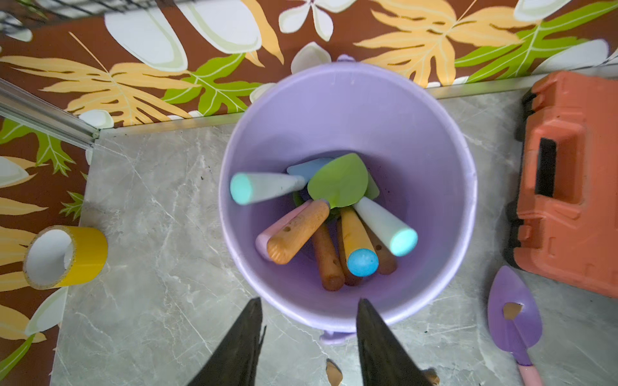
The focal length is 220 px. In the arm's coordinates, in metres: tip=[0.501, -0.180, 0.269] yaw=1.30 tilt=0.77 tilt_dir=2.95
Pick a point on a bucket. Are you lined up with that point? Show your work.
Bucket: pixel (335, 110)
Going straight down, the gripper lands at: (316, 287)
Error right in the image ≈ 0.024 m
Error up in the image ≈ 0.165 m
Image right, in the arm's axes = (cos(yaw), sin(yaw)) = (cos(1.30), sin(1.30)) = (0.267, 0.964)
Image up, in the arm's axes = (-sin(yaw), cos(yaw)) = (-0.964, 0.267)
Move = error right × image right + error up × image up = 0.024 × (0.267, 0.964) + 0.165 × (-0.964, 0.267) = (-0.153, 0.067) m
Target = tip + move = (0.501, -0.180) + (-0.153, 0.067) = (0.348, -0.113) m
Distance to move = √((-0.153)² + 0.067²) = 0.167 m
Lined up (within 0.02 m)? 0.167 ≥ 0.02, so no
